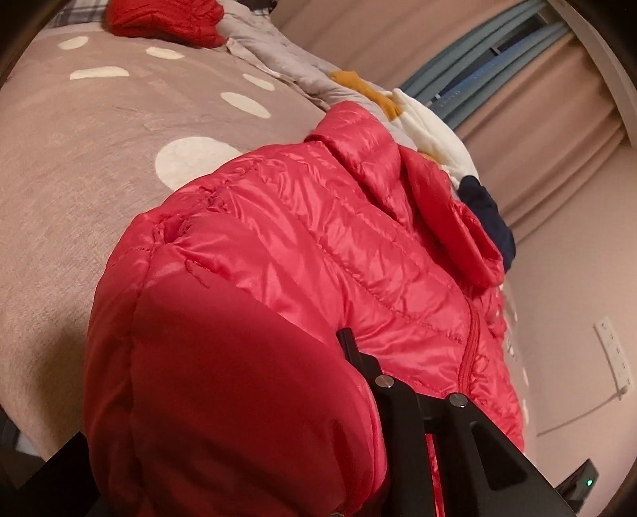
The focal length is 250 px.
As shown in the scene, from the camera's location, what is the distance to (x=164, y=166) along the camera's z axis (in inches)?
4.28

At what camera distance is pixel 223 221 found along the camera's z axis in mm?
82

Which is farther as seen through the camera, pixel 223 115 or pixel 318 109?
pixel 318 109

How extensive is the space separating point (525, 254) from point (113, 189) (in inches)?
70.54

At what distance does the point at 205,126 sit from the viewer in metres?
0.154

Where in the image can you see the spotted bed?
(80, 167)

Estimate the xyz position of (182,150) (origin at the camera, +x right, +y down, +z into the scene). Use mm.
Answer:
(-85, -78, 124)

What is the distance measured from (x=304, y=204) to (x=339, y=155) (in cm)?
8.3

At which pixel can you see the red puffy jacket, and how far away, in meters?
[303, 247], 0.106 meters

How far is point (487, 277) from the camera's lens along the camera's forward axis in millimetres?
213

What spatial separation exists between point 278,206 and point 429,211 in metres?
0.164

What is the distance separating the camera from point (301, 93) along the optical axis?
17.77 inches

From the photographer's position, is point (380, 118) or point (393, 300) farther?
point (380, 118)

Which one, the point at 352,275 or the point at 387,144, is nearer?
the point at 352,275

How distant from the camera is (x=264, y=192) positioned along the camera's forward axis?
0.354ft

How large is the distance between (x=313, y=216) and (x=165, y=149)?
0.102 m

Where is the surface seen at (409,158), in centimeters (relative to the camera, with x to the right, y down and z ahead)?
(9.6, -11.9, 22.3)

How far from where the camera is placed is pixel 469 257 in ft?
0.678

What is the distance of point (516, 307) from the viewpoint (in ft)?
3.345
